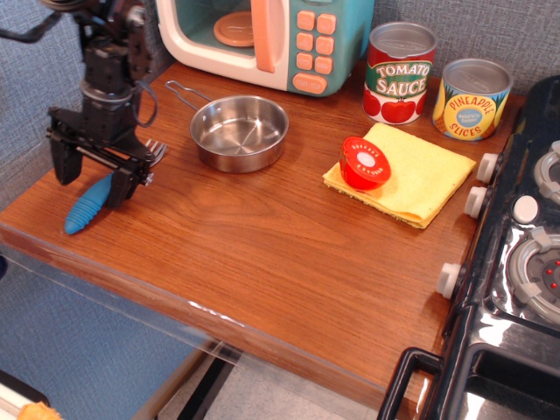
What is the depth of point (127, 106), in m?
0.451
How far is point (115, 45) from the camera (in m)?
0.418
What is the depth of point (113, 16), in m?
0.361
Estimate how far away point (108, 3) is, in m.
0.359
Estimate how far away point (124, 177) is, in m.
0.456
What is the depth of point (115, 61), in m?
0.406
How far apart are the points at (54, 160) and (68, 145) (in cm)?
2.2
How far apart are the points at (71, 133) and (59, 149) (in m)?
0.018
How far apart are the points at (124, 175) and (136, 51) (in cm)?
10.6
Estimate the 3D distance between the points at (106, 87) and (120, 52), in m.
0.030
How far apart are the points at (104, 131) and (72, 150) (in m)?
0.057
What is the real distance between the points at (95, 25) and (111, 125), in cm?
9.3
